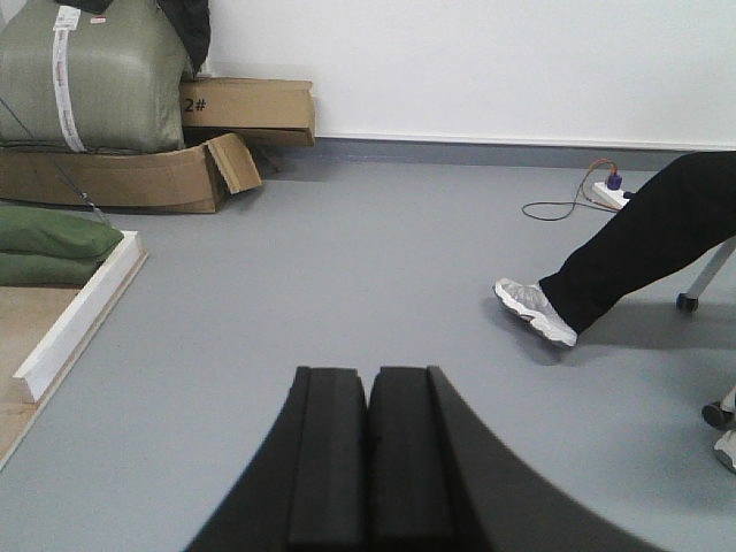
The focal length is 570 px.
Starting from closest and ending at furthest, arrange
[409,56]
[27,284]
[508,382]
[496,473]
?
1. [496,473]
2. [508,382]
3. [27,284]
4. [409,56]

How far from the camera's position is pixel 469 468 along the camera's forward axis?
0.090m

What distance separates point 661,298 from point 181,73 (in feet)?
5.855

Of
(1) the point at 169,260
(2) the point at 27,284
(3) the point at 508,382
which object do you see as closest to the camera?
(3) the point at 508,382

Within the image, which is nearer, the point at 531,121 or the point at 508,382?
the point at 508,382

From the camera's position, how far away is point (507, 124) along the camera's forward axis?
8.120 feet

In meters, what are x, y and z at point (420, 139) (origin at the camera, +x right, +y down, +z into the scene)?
(0.232, -0.520, 2.516)

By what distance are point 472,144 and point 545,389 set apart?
1.396 meters

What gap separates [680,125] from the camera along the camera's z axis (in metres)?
2.439

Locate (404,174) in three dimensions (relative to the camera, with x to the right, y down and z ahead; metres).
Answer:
(0.158, -0.361, 2.464)

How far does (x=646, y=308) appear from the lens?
1.676 m

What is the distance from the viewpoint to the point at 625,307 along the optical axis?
167.9 cm

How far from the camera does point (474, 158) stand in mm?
2552

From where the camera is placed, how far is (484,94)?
240.3 cm

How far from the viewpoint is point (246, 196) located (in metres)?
2.258

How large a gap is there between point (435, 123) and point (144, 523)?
1.921 metres

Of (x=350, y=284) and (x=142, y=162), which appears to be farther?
(x=142, y=162)

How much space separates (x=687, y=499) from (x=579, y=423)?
0.802 feet

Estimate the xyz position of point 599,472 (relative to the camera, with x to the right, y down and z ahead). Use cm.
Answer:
(47.7, 44.1, 118.5)

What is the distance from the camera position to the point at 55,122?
1879 mm

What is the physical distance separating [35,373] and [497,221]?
1.527 meters

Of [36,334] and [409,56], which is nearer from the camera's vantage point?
[36,334]

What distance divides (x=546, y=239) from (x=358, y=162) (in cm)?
94.5
